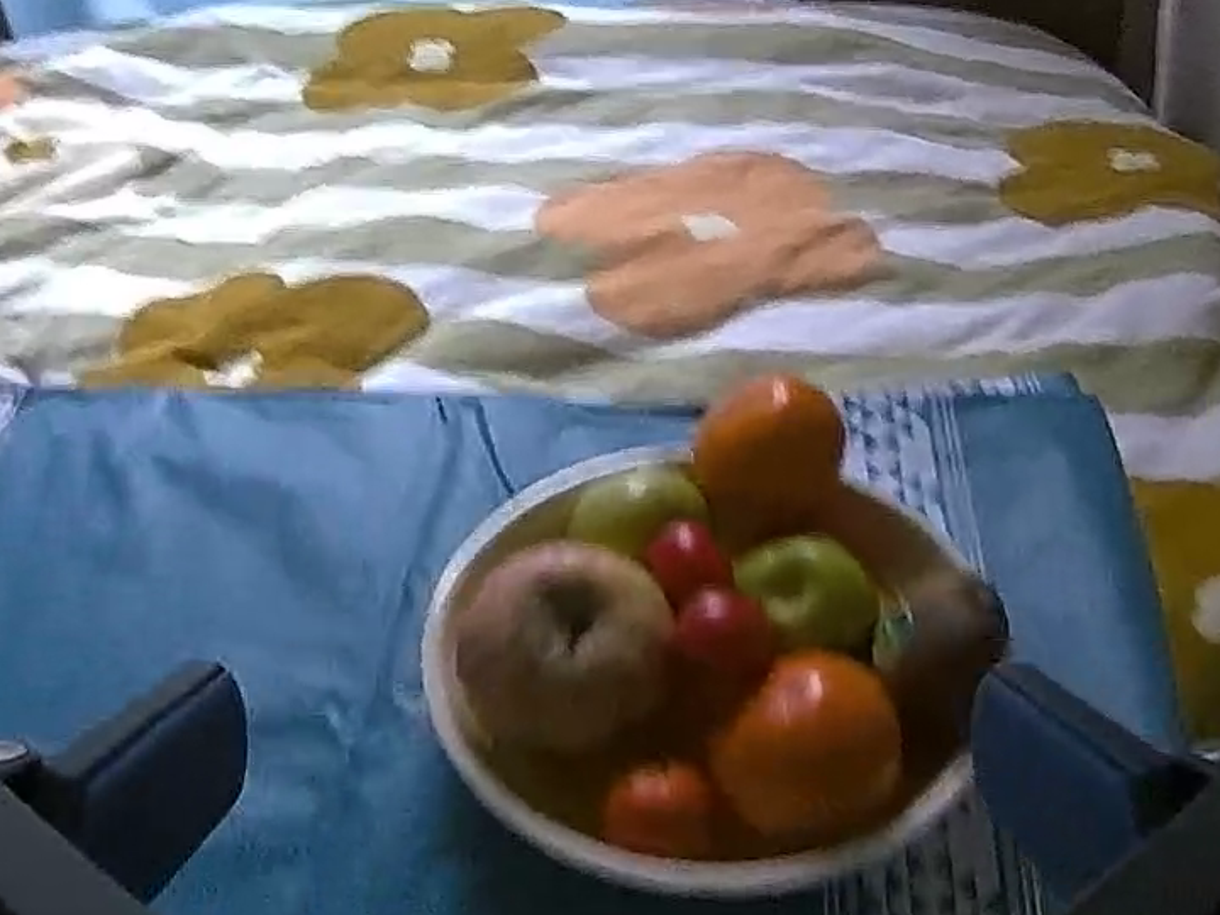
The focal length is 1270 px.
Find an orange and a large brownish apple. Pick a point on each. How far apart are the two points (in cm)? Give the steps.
Orange: pixel (804, 758), depth: about 36.7 cm
Large brownish apple: pixel (560, 643), depth: about 39.1 cm
Difference across the image: about 8.1 cm
Depth difference = 39.1 - 36.7 = 2.4 cm
Total distance = sqrt(difference across the image^2 + depth difference^2) = sqrt(8.1^2 + 2.4^2) = 8.4 cm
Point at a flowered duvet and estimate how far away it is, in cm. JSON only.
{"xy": [663, 199], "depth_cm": 111.7}
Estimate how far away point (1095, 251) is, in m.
1.00
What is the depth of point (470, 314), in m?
0.99
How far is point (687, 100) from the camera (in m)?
1.26
